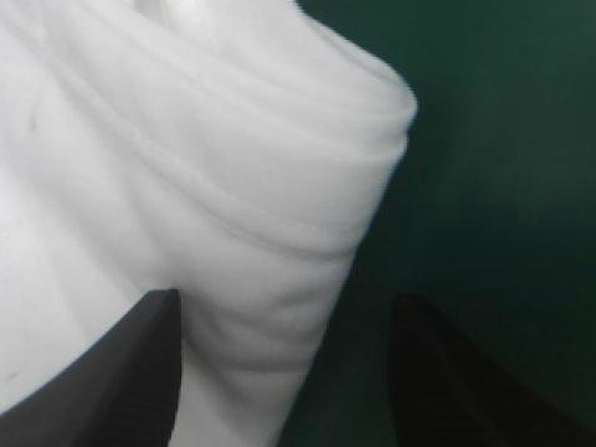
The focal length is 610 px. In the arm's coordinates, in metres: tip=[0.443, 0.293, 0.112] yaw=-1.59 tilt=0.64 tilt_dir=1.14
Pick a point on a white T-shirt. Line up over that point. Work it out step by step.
White T-shirt: at (121, 117)
Where the gripper would land: (287, 334)
Offset right in the picture ≈ -0.036 m
Offset up in the picture ≈ 0.042 m
Picture right, in the arm's axes = (cos(yaw), sin(yaw)) = (cos(-1.59), sin(-1.59)) = (-0.019, -1.000)
Picture up, in the arm's axes = (-sin(yaw), cos(yaw)) = (1.000, -0.019)
Move = offset right × picture right + offset up × picture up = -0.036 × (-0.019, -1.000) + 0.042 × (1.000, -0.019) = (0.043, 0.035) m
Goal = tip + move = (0.443, 0.293) + (0.043, 0.035) = (0.486, 0.328) m
Distance to move = √(0.043² + 0.035²) = 0.055 m
Lined up before moving (within 0.02 m)? 0.055 ≥ 0.02, so no
